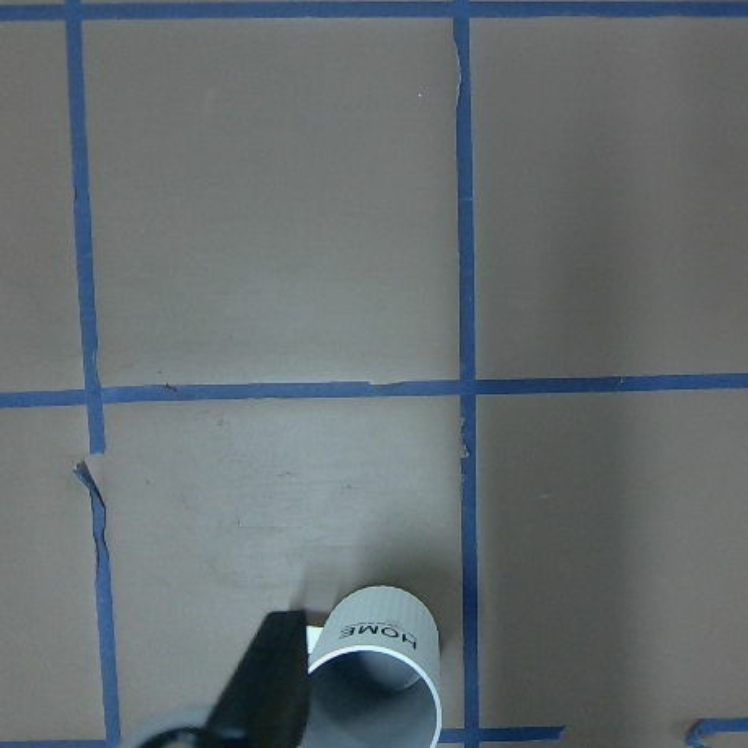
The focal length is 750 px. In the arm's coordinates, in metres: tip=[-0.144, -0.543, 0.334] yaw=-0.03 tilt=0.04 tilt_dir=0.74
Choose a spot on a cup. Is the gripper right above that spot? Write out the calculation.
Cup: at (401, 649)
Spot straight below the gripper: (477, 409)
Error right in the image: about -0.046 m
Error up in the image: about -0.126 m
Image right, in the arm's axes = (cos(yaw), sin(yaw)) = (cos(-0.03), sin(-0.03)) = (1.000, -0.030)
Image up, in the arm's axes = (-sin(yaw), cos(yaw)) = (0.030, 1.000)
Move = error right * image right + error up * image up = -0.046 * (1.000, -0.030) + (-0.126) * (0.030, 1.000) = (-0.050, -0.125) m
Target = tip + move = (-0.144, -0.543) + (-0.050, -0.125) = (-0.194, -0.668) m
Length of the move = sqrt((-0.050)^2 + (-0.125)^2) = 0.135 m
Lined up (within 0.02 m)? 0.135 >= 0.02, so no
